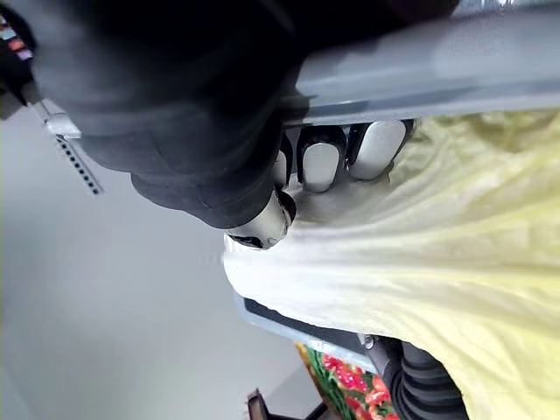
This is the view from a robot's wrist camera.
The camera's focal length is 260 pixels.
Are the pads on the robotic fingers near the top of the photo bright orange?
No, the pads on those fingers are silver-grey.

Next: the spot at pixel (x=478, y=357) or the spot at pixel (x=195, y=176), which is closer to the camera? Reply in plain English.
Looks like the spot at pixel (x=195, y=176).

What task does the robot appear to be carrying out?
The robot appears to be grasping or handling a thin, pale, creased item.

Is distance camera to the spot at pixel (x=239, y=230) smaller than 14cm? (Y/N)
Y

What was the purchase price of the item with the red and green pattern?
The photo does not show its price, so I cannot tell.

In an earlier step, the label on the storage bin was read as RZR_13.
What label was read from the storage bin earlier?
The label was RZR_13.

